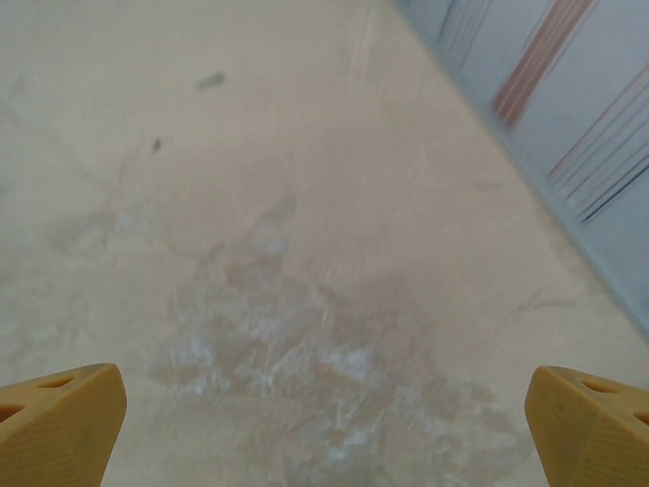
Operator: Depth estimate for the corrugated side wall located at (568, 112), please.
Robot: 0.278 meters
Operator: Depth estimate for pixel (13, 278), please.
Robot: 0.183 meters
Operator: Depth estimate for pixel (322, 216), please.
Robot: 0.221 meters
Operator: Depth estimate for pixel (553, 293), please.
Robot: 0.207 meters
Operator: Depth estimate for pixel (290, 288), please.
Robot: 0.196 meters
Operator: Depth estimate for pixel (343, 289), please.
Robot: 0.198 meters
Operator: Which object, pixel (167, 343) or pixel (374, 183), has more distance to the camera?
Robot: Pixel (374, 183)
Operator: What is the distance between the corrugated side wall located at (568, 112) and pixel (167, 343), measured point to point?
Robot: 0.297 meters
